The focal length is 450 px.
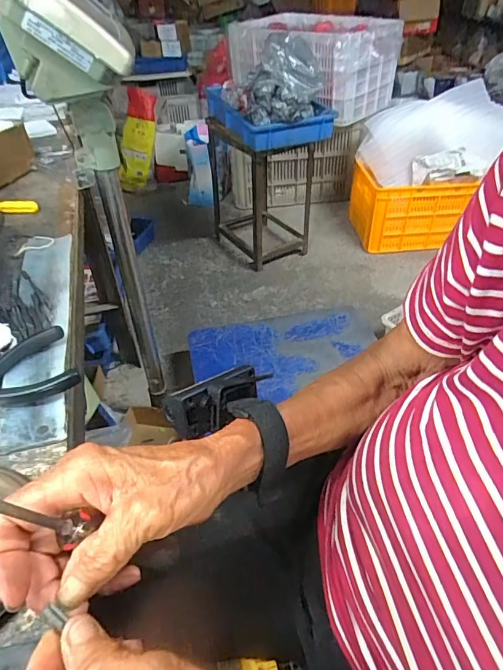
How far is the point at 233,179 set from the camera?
6.807ft

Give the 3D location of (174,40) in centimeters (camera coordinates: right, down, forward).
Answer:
(-40.5, -156.3, 246.7)

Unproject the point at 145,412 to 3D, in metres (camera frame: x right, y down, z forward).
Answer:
(-0.269, 0.197, 1.158)

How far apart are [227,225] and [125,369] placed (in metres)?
0.855

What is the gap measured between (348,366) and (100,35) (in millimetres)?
482

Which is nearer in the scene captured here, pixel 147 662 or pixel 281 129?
pixel 147 662

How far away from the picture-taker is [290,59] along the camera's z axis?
1.262 m

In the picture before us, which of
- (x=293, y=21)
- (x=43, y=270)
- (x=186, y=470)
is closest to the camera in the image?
(x=186, y=470)

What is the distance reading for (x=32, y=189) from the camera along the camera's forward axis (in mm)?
738

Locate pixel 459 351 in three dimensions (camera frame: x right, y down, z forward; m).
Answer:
(0.138, 0.011, 0.300)

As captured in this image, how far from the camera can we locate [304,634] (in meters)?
0.367

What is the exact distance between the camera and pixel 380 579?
10.90 inches

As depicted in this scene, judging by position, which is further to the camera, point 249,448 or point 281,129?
point 281,129

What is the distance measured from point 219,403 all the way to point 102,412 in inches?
27.55

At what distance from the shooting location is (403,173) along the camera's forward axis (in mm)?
1711

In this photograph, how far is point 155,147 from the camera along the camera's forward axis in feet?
7.194

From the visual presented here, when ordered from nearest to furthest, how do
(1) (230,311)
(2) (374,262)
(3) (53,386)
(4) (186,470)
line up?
(4) (186,470) → (3) (53,386) → (1) (230,311) → (2) (374,262)

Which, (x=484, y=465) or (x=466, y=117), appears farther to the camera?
(x=466, y=117)

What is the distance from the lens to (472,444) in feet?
0.810

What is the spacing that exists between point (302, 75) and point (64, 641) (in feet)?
4.603

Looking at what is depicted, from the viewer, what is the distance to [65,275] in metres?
0.531

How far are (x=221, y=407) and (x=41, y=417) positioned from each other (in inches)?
6.39

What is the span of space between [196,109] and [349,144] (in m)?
0.843
